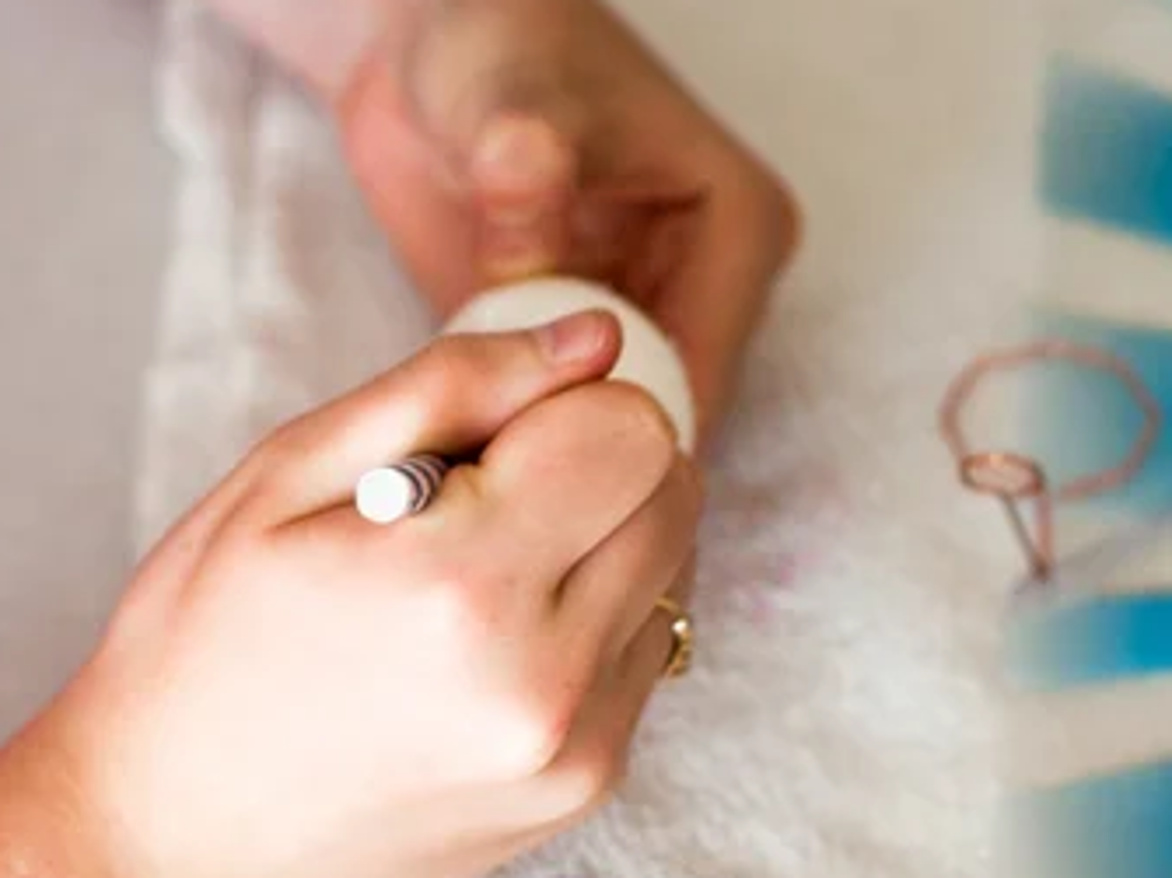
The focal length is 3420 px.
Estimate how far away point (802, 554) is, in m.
0.68
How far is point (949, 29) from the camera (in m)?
0.75
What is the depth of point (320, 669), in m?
0.57
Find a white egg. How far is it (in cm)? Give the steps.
Location: (575, 299)
Opposite edges: (488, 292), (690, 386)
Size in the image = √((690 - 488)² + (386 - 292)²) = 223 px
Real size ≈ 4.1 cm
Depth = focal length × real size / size in the image = 3420 × 4.1 / 223 = 62.9 cm
